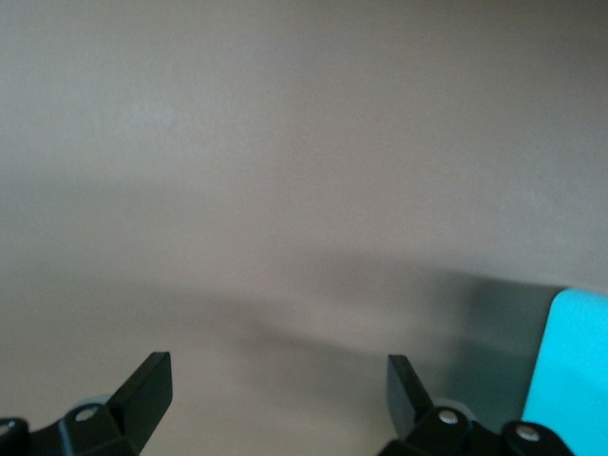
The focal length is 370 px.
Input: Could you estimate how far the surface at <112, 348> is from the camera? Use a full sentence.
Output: By my estimate, the surface at <112, 348> is 25.0 cm from the camera.
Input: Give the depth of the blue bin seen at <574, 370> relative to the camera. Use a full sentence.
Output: In this image, the depth of the blue bin seen at <574, 370> is roughly 24.3 cm.
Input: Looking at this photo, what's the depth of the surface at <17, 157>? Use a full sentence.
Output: Along the camera's viewing axis, the surface at <17, 157> is 24.2 cm out.
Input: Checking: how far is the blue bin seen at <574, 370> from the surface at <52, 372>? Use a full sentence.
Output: The blue bin seen at <574, 370> and the surface at <52, 372> sit about 35.5 cm from each other.
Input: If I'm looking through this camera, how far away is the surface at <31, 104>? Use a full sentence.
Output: The surface at <31, 104> sits 23.9 cm from the camera.
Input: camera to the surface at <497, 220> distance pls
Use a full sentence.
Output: The scene depth at the surface at <497, 220> is 23.5 cm.
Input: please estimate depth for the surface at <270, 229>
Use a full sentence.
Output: The camera sees the surface at <270, 229> at a depth of 24.0 cm.
